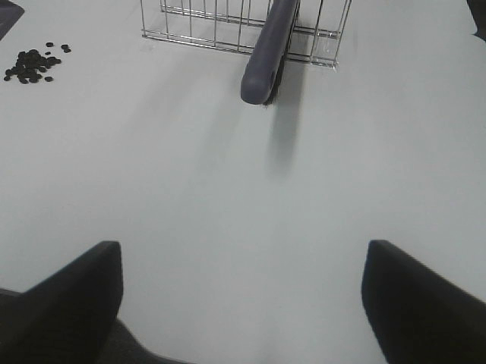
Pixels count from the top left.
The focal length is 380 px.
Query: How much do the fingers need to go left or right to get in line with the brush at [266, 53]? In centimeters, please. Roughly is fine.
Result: 3 centimeters to the right.
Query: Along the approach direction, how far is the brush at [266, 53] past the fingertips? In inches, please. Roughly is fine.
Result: Roughly 11 inches.
